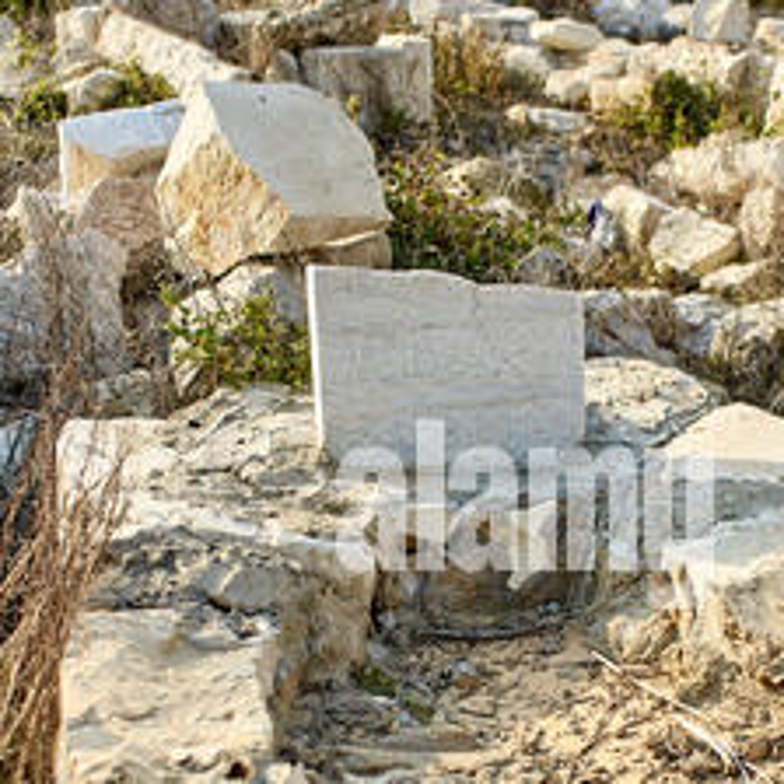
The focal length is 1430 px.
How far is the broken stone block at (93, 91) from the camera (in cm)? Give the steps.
Edge pixels: (63, 90), (122, 90)
Physical size ~ 29.0 cm
Size in the image = 122 - 63 = 59 px
Depth = focal length * physical size / size in the image = 1430 * 29.0 / 59 = 702.9 cm
